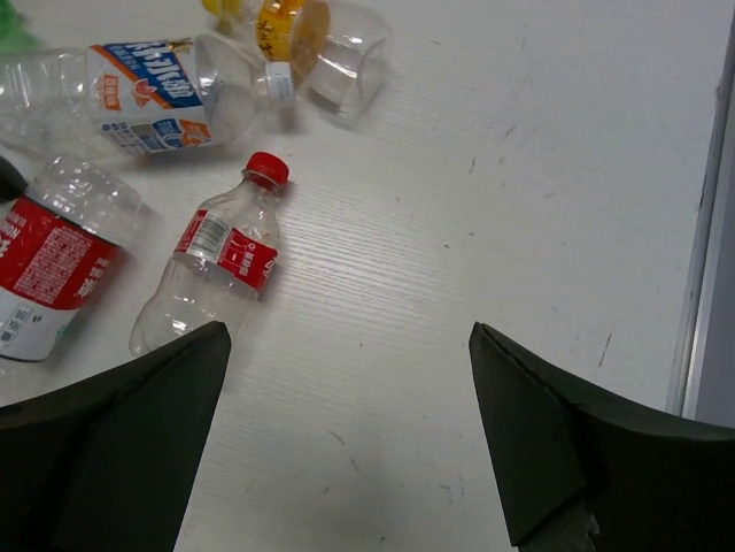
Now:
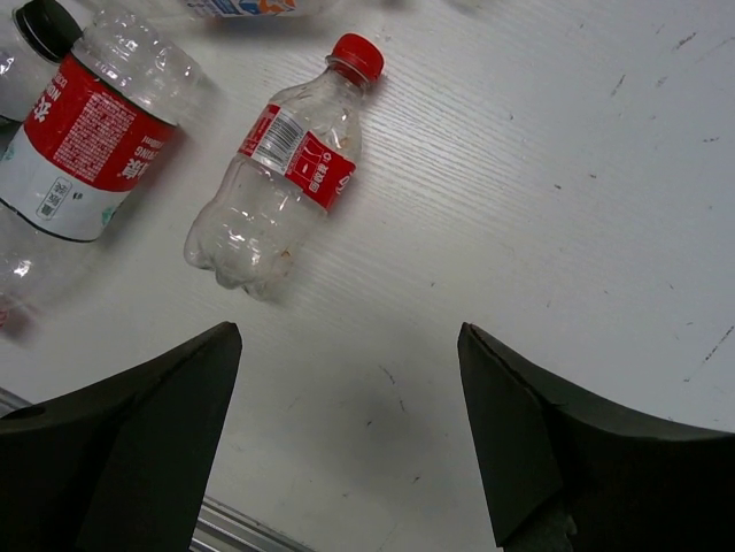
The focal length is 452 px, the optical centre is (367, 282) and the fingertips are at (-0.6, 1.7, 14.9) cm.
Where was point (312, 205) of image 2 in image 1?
[243, 289]
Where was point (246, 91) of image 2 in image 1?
[176, 208]
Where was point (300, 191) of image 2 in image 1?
[232, 276]
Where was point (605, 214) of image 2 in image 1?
[488, 261]
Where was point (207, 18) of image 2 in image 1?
[137, 155]
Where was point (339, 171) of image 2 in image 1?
[264, 257]
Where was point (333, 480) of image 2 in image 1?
out of view
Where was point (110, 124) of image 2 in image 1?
[70, 252]
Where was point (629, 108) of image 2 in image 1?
[485, 181]
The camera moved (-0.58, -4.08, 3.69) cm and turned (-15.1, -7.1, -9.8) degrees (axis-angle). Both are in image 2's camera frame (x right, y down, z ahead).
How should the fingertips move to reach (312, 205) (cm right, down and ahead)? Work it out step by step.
Match in image 1: (243, 289)
Lens distortion: small
Corrected for the turn = (243, 289) rotated by (15.1, 7.1, 9.8) degrees = (309, 152)
Shift in y = 152 - 205 = -53 px
Pixels from centre = 152 - 282 = -130 px
Depth = (focal length * move down - pixels from centre * move ahead) / shift = (452 * (-4.08) - (-130) * 3.69) / (-53) = (-1844.16 - (-479.7)) / (-53) = -1364.46 / (-53) = 25.7 cm
Right of the camera = (x - centre x) * depth / focal length = (312 - 367) * 25.7 / 452 = -3.1 cm
Down from the camera = (y - centre y) * depth / focal length = (205 - 282) * 25.7 / 452 = -4.4 cm
From the fingertips = (right, down, depth) - fingertips = (-3.1, -4.4, 25.7) - (-0.6, 1.7, 14.9) = (-2.5, -6.1, 10.8) cm
Between the fingers? no
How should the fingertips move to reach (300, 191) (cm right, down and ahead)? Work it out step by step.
Match in image 1: (232, 276)
Lens distortion: small
Corrected for the turn = (232, 276) rotated by (15.1, 7.1, 9.8) degrees = (300, 137)
Shift in y = 137 - 191 = -54 px
Pixels from centre = 137 - 282 = -145 px
Depth = (focal length * move down - pixels from centre * move ahead) / shift = (452 * (-4.08) - (-145) * 3.69) / (-54) = (-1844.16 - (-535.05)) / (-54) = -1309.11 / (-54) = 24.2 cm
Right of the camera = (x - centre x) * depth / focal length = (300 - 367) * 24.2 / 452 = -3.6 cm
Down from the camera = (y - centre y) * depth / focal length = (191 - 282) * 24.2 / 452 = -4.9 cm
From the fingertips = (right, down, depth) - fingertips = (-3.6, -4.9, 24.2) - (-0.6, 1.7, 14.9) = (-3.0, -6.6, 9.3) cm
Between the fingers? no
